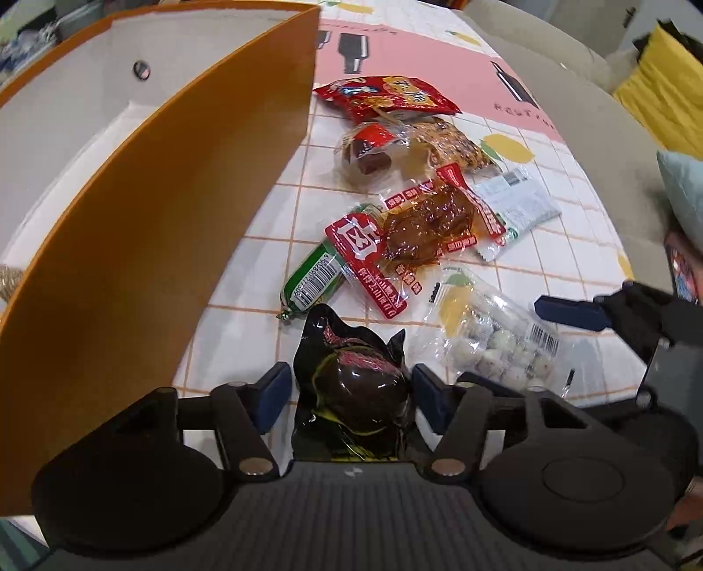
Input: Which horizontal direction in the frame leads the white-green sachet @ <514, 207> to the dark round egg @ <356, 382>?
Output: left
Input: is the green sausage @ <314, 277> more than 1 cm across
Output: Yes.
Input: In the picture, would the red-labelled braised meat packet @ <418, 229> be moved right or left to get to the orange box @ <132, 246>?
Output: left
Input: Look at the red-labelled braised meat packet @ <418, 229>. Is the dark round egg @ <356, 382> farther from the camera than that, or closer?
Output: closer
Input: The orange box @ <132, 246> is fixed. To meet it, should the white-green sachet @ <514, 207> go farther from the camera or closer to the camera? Reply with one of those two words.
Output: closer
